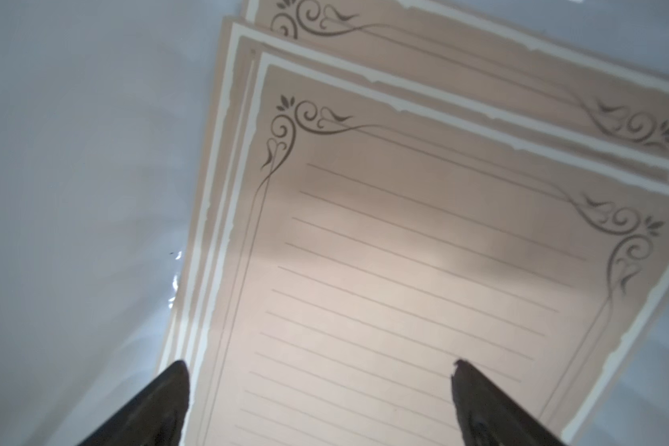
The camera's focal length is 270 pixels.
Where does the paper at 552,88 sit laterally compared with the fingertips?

Roughly 8.7 cm to the right.

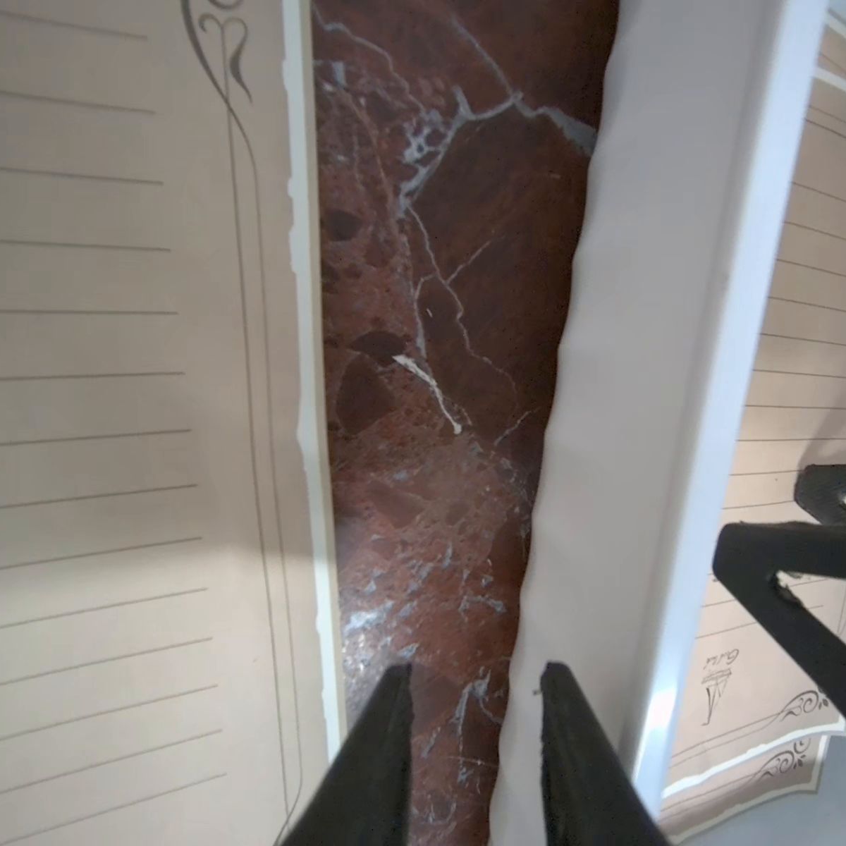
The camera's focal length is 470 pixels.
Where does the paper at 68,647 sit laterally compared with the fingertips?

Roughly 8.9 cm to the left.

